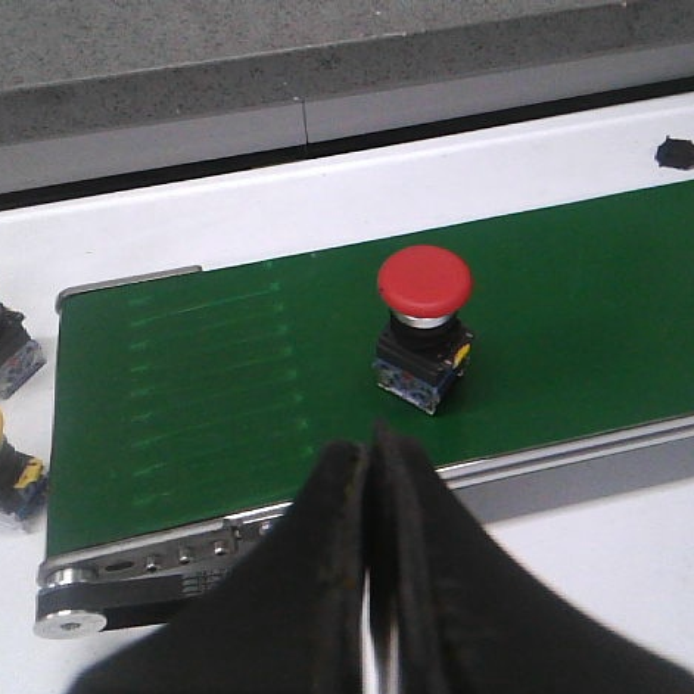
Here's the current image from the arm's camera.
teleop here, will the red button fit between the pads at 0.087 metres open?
yes
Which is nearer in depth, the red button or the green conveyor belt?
Closer: the red button
